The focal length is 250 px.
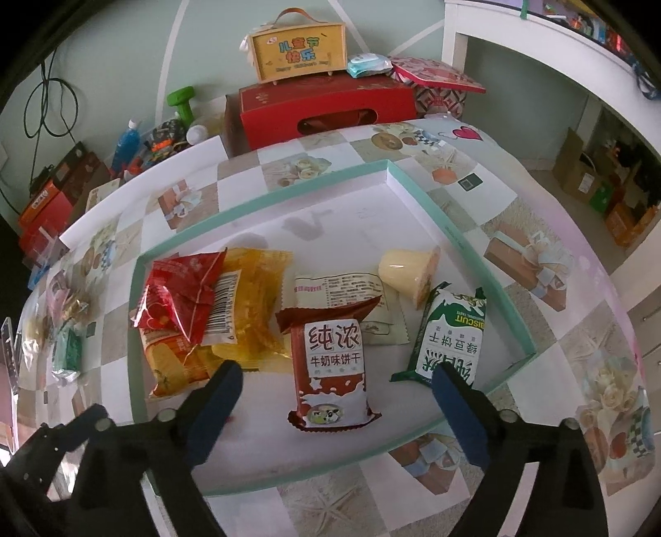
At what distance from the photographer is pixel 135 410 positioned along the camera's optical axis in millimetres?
138

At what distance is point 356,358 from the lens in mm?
138

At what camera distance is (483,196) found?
22.5cm

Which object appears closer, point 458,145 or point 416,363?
point 416,363

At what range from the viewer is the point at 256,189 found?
276 mm

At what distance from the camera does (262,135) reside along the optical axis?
14.42 inches

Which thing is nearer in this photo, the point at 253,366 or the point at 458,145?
the point at 253,366

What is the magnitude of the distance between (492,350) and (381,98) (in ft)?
1.51

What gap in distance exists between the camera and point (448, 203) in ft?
0.78

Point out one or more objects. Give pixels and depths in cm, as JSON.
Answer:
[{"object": "green-rimmed tray", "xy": [487, 281], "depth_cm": 16.9}, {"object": "brown milk-biscuit packet", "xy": [330, 368], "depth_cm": 13.7}]

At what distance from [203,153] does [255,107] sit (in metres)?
0.13

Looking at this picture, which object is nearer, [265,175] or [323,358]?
[323,358]

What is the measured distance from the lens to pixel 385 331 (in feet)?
0.56

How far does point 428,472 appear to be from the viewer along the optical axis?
0.13 metres

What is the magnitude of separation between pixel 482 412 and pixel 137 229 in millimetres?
401

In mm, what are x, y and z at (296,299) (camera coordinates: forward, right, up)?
(178, -27, -6)

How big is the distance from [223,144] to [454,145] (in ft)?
1.14

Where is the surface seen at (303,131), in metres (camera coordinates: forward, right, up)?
(0.386, -0.056, 0.285)
